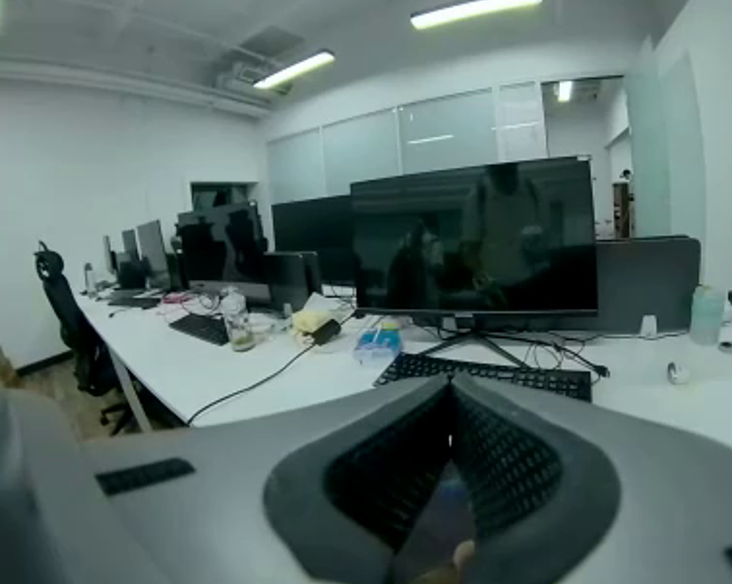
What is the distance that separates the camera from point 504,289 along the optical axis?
0.603m

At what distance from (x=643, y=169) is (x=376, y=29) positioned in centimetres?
340.4

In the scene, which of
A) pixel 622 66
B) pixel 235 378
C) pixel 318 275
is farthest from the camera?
pixel 622 66

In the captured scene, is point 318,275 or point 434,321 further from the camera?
point 318,275

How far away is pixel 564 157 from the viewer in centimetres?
47.1

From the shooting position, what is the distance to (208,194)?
13.834 ft

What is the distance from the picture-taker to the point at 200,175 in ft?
12.722

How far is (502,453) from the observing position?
78mm

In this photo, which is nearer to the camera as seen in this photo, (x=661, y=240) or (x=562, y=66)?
(x=661, y=240)

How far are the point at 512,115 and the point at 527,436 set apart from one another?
3.146 meters

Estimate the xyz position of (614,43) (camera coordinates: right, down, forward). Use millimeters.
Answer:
(2246, -2361, 1452)

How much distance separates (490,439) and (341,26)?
4.386 meters

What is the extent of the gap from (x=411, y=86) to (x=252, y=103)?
7.962ft

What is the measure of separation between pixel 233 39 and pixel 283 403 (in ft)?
13.188

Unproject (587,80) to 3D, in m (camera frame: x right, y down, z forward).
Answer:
(2.063, -2.050, 1.794)

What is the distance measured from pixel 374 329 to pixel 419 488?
734 mm

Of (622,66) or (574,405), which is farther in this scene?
(622,66)

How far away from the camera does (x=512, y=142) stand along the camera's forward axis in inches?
93.18

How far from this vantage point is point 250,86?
11.427 ft

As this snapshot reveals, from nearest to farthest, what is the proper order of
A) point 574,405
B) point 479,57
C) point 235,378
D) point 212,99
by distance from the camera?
point 574,405, point 235,378, point 479,57, point 212,99

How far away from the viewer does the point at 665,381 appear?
0.373 m

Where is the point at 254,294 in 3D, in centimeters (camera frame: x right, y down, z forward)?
(-42.4, 1.8, 115.4)

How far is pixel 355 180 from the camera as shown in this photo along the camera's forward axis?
11.495 ft
